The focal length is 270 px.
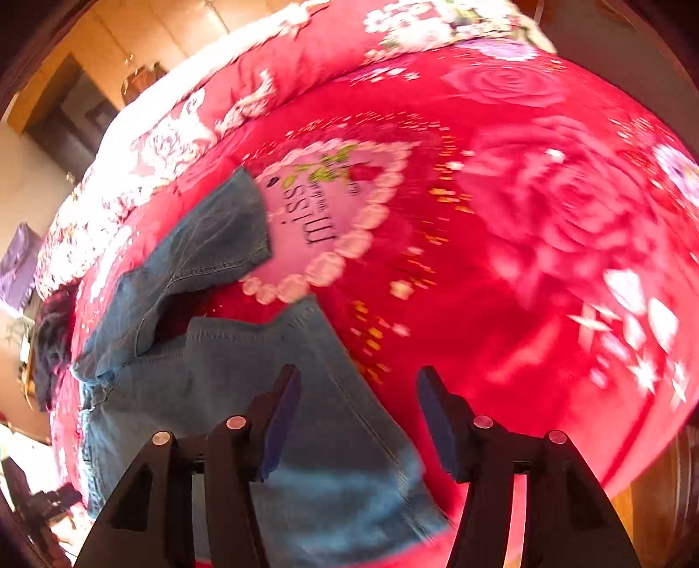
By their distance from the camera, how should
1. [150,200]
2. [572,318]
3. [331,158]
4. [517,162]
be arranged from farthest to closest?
[150,200] → [331,158] → [517,162] → [572,318]

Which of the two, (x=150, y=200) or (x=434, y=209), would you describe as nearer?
(x=434, y=209)

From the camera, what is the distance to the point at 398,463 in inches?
5.33

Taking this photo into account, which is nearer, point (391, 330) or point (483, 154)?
point (391, 330)

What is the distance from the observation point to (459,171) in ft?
0.73

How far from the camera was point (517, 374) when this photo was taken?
0.463 feet

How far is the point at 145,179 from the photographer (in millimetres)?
440

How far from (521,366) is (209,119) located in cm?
62.8

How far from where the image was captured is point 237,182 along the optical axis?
12.89 inches

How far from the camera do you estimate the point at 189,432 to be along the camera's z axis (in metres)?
0.17

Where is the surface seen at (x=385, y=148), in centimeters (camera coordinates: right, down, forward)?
(3.3, -17.1, 26.8)

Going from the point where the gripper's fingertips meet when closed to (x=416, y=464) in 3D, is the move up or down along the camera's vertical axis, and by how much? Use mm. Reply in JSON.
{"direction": "down", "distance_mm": 59}

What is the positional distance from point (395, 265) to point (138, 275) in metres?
0.40

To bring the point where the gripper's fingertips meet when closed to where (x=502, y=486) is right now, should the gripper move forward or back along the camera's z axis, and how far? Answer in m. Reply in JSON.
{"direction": "back", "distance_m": 0.082}

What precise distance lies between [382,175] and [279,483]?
278mm

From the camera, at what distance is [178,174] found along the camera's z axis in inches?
18.48

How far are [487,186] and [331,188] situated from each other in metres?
0.15

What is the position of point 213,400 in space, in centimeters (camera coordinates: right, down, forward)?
(-11.2, 7.8, 18.0)

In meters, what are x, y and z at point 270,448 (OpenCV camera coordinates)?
(-0.027, 0.046, 0.071)

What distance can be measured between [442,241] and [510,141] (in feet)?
0.55

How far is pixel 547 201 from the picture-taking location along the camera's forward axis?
7.13 inches

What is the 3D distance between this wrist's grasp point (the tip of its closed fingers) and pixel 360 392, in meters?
0.04

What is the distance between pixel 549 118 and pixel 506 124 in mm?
76

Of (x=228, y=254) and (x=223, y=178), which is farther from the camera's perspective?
(x=223, y=178)

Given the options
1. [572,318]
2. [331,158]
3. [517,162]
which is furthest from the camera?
[331,158]

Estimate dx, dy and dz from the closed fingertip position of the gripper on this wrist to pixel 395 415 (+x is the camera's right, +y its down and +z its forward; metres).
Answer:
(0.023, 0.035, 0.027)

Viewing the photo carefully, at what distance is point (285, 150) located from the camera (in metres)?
0.34
